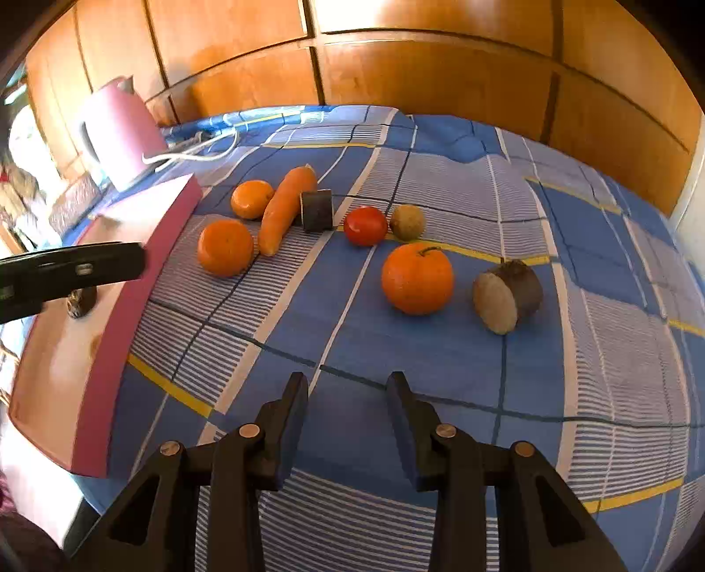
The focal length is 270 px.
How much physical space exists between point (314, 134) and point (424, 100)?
0.640ft

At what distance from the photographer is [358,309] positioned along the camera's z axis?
0.155m

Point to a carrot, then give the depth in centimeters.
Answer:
(284, 209), 19.6 centimeters

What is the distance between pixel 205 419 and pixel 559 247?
282 mm

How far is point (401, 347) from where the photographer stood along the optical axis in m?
0.138

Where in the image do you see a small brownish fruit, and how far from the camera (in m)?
(407, 222), 0.175 m

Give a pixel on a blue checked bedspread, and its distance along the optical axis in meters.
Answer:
(440, 352), 0.134 meters

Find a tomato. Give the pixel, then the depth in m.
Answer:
(365, 225), 0.174 m

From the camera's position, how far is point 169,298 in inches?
6.78

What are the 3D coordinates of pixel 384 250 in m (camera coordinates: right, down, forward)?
(0.026, -0.039, 0.184)

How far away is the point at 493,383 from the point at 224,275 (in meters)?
0.178

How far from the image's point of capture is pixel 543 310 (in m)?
0.135

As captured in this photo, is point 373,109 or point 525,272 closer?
point 525,272

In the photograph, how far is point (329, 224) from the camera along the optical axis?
192mm

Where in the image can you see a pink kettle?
(120, 136)

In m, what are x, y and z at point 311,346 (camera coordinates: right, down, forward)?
(-0.019, 0.021, 0.142)

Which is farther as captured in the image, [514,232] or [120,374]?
[514,232]

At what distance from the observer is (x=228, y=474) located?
0.054 metres

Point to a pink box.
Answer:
(110, 308)

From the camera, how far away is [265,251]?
0.181 metres

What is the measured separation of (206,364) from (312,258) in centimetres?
9.8

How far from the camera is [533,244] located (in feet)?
0.538

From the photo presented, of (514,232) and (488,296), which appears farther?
(514,232)
